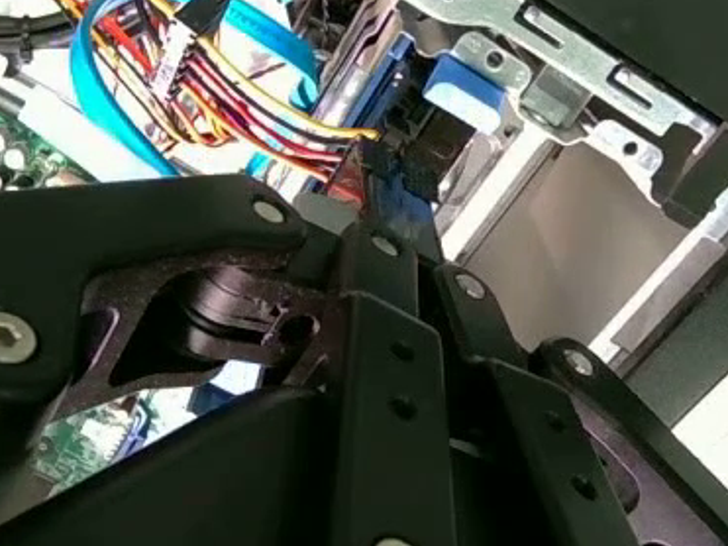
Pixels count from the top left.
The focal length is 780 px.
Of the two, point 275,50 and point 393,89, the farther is point 275,50.
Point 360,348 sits 9 centimeters from the camera.
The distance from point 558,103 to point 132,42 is 14 centimeters.
